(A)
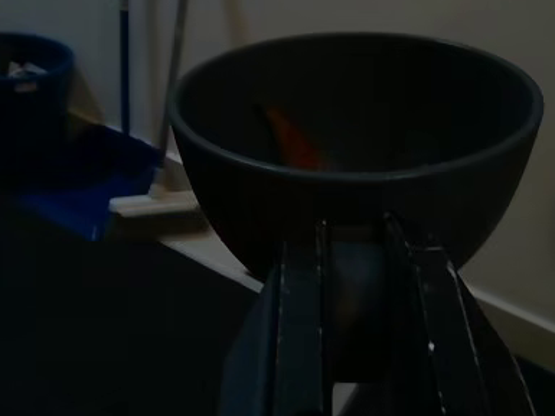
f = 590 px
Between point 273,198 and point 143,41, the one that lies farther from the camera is point 143,41.
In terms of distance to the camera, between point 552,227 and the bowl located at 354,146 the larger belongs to point 552,227.
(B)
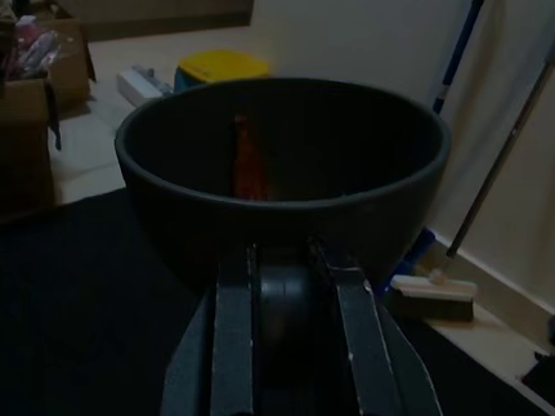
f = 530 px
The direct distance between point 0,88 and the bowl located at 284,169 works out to 994 millimetres.
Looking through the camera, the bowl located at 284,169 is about 195 millimetres away.
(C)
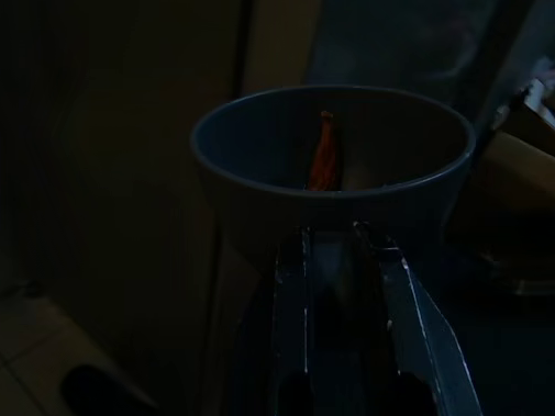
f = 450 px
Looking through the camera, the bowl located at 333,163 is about 162 millimetres away.
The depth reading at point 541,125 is 1011 millimetres.
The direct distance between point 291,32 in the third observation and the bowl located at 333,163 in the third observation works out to 146 millimetres.
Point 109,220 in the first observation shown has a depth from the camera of 1190 millimetres.
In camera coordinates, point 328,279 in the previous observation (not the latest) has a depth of 90 millimetres.
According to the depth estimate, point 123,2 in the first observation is 1148 millimetres from the camera.
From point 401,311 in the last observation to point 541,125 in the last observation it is 1136 millimetres.
